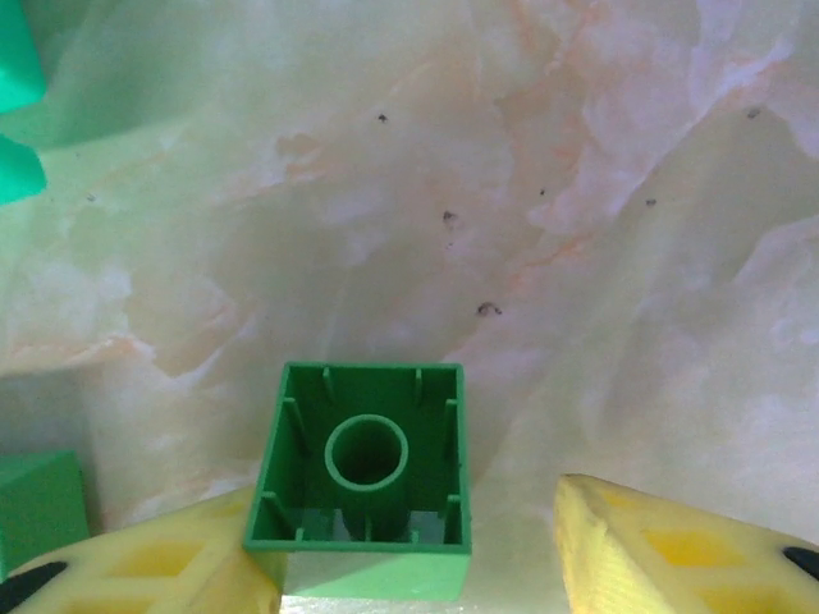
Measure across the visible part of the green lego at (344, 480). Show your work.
True span ≈ 3.0 cm
Endpoints: (258, 480), (467, 482)
Apparent span = √((467 − 258)² + (482 − 480)²) = 209 px
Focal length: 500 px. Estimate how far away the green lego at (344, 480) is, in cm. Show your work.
Distance from the camera = focal length × true span / apparent span = 500 × 3.0 / 209 = 7.2 cm
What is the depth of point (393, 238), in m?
0.096
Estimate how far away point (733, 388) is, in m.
0.096
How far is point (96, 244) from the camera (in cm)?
9.8
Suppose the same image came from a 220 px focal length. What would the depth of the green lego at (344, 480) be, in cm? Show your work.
Distance from the camera = focal length × true span / apparent span = 220 × 3.0 / 209 = 3.2 cm
